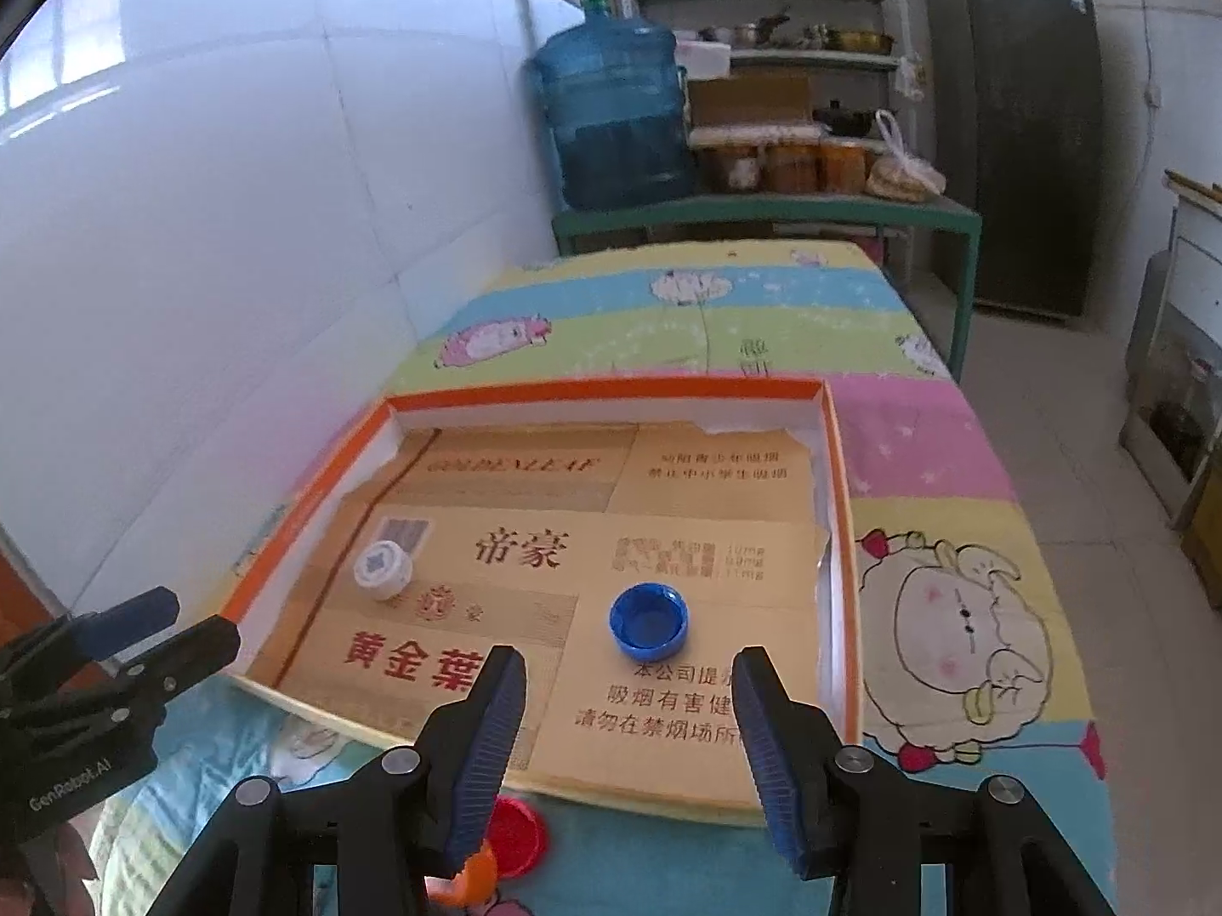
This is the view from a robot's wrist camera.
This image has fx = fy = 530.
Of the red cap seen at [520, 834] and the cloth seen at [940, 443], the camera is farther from the cloth.
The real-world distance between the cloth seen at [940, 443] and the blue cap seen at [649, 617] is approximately twenty-one centimetres.
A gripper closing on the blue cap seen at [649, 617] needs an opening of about three centimetres.
